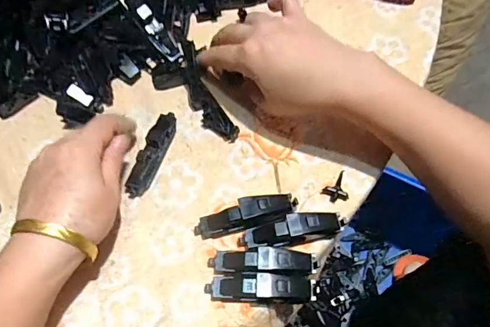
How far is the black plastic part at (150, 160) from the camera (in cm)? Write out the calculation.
Edges: (172, 113), (131, 198)
Actual span ≈ 8.1 cm
Span in pixels = sqrt((172 - 131)^2 + (198 - 113)^2) = 94 px
Focal length ≈ 410 px
Depth = focal length * actual span / span in pixels = 410 * 8.1 / 94 = 35.3 cm
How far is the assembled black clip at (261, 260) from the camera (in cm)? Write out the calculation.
Edges: (207, 263), (316, 263)
Actual span ≈ 8.2 cm
Span in pixels = 316 - 207 = 109 px
Depth = focal length * actual span / span in pixels = 410 * 8.2 / 109 = 30.8 cm
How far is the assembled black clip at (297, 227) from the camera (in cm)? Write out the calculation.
Edges: (239, 241), (342, 219)
Actual span ≈ 8.1 cm
Span in pixels = sqrt((342 - 239)^2 + (241 - 219)^2) = 105 px
Depth = focal length * actual span / span in pixels = 410 * 8.1 / 105 = 31.6 cm
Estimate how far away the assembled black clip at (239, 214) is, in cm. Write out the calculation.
Edges: (194, 232), (295, 198)
Actual span ≈ 8.4 cm
Span in pixels = sqrt((295 - 194)^2 + (232 - 198)^2) = 107 px
Depth = focal length * actual span / span in pixels = 410 * 8.4 / 107 = 32.2 cm
